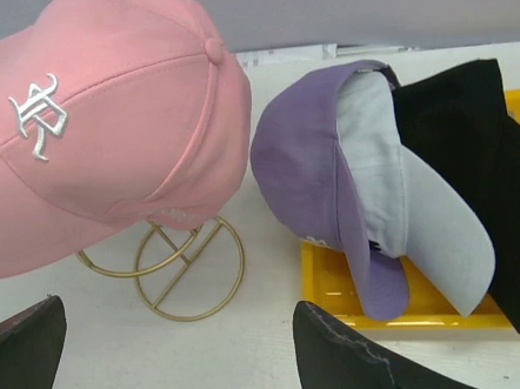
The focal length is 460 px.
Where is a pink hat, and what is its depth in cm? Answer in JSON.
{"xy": [98, 121], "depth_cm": 27.2}
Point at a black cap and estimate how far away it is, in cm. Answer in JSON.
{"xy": [457, 125], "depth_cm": 35.2}
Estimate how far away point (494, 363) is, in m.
0.457
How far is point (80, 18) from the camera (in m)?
0.270
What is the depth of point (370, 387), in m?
0.085
